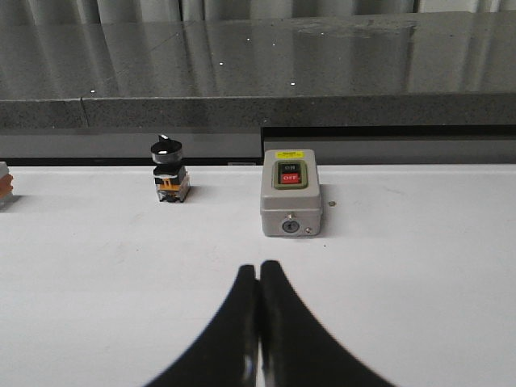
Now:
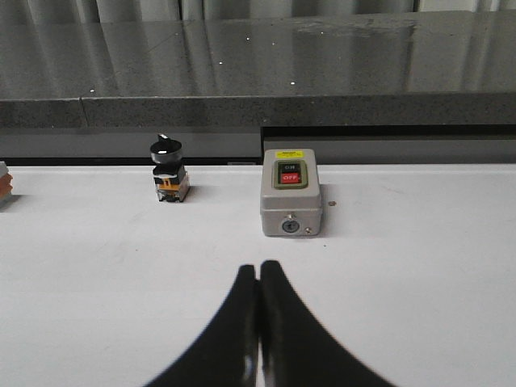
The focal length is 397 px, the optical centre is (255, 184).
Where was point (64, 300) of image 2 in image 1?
[64, 299]
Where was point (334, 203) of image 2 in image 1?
[334, 203]
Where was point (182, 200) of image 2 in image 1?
[182, 201]
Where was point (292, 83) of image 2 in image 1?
[292, 84]
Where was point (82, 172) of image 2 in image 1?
[83, 172]
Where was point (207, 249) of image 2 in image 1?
[207, 249]
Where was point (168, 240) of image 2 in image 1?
[168, 240]
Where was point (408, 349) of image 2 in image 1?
[407, 349]
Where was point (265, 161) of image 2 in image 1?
[265, 161]
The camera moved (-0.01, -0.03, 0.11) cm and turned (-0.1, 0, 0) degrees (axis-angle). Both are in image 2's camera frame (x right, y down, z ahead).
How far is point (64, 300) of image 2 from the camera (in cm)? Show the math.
Match in image 1: (64, 299)
Lens distortion: small
Without the rotation = (64, 299) rotated by (0.1, 0, 0) degrees = (64, 298)
Disparity in y = 298 - 300 = -2 px, too small to triangulate
Estimated depth: about 33.8 cm
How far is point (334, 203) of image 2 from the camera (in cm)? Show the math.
Match in image 1: (334, 203)
Lens distortion: small
Without the rotation = (334, 203) rotated by (0.1, 0, 0) degrees = (334, 202)
Disparity in y = 202 - 203 = -1 px, too small to triangulate
Estimated depth: about 44.5 cm
